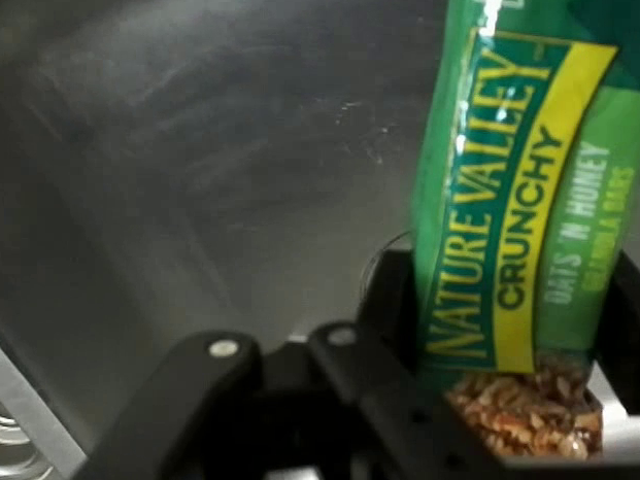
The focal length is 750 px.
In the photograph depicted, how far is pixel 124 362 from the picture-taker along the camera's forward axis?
450 millimetres

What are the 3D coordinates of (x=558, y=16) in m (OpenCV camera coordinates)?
(0.037, -0.035, 0.113)

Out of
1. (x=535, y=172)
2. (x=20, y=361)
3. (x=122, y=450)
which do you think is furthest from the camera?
(x=20, y=361)

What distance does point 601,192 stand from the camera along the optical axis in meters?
0.13

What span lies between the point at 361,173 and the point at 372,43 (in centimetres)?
7.8

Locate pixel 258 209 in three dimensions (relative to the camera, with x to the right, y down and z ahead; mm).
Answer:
(-37, -19, 454)

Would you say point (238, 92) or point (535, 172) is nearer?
point (535, 172)

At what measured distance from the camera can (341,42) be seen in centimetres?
39.3

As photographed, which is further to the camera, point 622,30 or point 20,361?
point 20,361

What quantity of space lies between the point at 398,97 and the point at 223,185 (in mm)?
117

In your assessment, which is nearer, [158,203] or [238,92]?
[238,92]

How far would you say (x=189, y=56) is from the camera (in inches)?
16.01

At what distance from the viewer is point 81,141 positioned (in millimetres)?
435

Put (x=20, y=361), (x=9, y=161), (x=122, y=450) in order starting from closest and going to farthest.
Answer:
(x=122, y=450), (x=20, y=361), (x=9, y=161)

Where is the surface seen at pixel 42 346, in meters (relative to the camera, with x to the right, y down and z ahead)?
(-0.140, 0.053, 0.390)

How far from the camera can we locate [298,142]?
42.7cm

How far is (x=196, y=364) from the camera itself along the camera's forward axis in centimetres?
11.8

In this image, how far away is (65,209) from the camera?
0.44 m

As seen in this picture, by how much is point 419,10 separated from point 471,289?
0.891 ft

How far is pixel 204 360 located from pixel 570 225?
67 mm

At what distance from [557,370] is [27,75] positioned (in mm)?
357

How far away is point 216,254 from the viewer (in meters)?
0.47

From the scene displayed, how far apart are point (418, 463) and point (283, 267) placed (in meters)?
0.39
